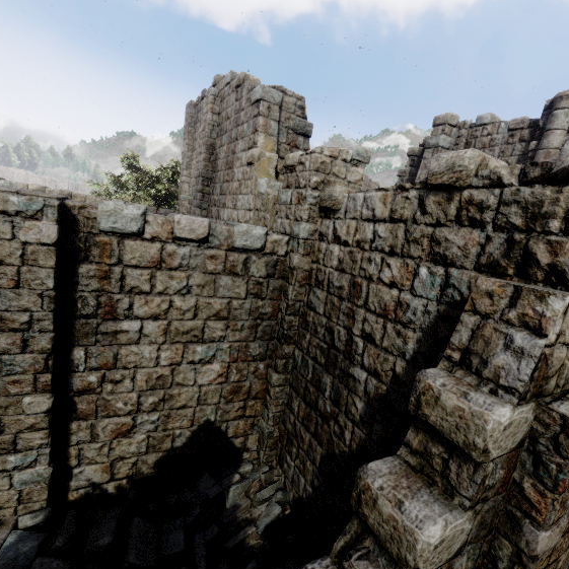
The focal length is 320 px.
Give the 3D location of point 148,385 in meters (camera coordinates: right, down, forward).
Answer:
(-2.60, 1.94, 6.25)

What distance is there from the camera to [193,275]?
6.16 metres

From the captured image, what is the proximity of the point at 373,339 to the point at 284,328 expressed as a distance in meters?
2.40

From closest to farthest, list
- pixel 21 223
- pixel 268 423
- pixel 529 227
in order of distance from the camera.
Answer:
pixel 529 227
pixel 21 223
pixel 268 423

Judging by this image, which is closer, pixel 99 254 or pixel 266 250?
pixel 99 254

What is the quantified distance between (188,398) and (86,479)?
224cm

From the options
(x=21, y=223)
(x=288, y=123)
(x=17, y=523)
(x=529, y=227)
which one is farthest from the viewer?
(x=288, y=123)

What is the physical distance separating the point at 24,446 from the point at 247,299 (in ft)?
14.2

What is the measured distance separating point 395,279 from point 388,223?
0.88 metres

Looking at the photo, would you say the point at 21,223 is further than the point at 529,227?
Yes

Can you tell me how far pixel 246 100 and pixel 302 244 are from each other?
7140 mm

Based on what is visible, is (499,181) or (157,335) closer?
(499,181)

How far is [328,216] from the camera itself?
641 centimetres

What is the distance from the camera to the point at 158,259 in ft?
19.1

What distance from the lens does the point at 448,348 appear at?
10.4 feet

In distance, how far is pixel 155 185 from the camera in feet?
81.0

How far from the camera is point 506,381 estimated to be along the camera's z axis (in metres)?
2.64

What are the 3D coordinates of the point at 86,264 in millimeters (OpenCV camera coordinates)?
(-3184, -322, 5347)

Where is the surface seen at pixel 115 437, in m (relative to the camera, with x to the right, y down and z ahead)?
(-3.20, 2.90, 6.19)

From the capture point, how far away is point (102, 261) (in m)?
5.44

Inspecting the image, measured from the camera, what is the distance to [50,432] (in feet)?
17.6

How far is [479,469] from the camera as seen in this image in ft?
8.52

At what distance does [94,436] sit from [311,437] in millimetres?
4049
